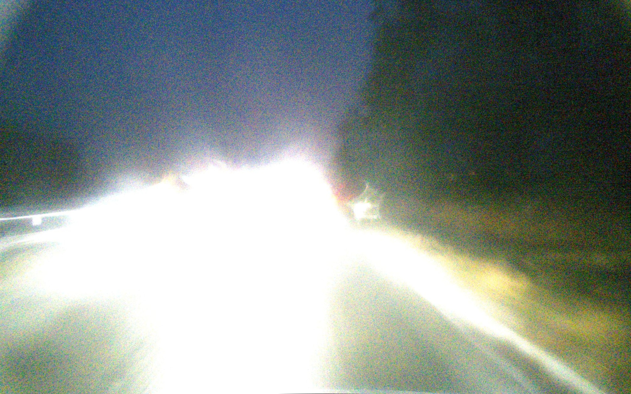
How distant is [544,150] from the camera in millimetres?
16466

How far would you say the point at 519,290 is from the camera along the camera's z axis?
6.84m

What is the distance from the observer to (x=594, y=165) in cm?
1376

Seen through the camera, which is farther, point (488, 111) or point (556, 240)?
point (488, 111)

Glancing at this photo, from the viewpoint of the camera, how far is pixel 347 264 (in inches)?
417

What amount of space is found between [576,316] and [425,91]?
33.3 m

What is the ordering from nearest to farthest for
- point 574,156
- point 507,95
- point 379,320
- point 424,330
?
point 424,330, point 379,320, point 574,156, point 507,95

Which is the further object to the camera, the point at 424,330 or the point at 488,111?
the point at 488,111

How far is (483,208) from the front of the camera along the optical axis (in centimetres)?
2173

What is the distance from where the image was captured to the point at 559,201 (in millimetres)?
15373

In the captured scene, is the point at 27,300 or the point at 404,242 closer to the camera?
the point at 27,300

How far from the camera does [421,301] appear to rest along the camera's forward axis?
291 inches

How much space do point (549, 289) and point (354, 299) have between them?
8.65ft

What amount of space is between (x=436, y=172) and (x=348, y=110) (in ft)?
82.2

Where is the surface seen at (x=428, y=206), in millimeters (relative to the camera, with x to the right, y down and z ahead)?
(6215, 673, 30618)

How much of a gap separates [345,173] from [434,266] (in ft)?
195

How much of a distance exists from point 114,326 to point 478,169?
4166cm

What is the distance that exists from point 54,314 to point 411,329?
4.36 m

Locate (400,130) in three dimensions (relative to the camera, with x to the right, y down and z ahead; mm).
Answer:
(5548, -4187, 36848)

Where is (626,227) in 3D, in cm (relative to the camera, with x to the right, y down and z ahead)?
(727, 75, 1263)

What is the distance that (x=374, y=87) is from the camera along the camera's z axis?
118ft

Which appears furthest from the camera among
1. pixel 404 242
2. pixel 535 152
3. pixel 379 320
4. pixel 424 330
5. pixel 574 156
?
pixel 535 152

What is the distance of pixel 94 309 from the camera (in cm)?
679
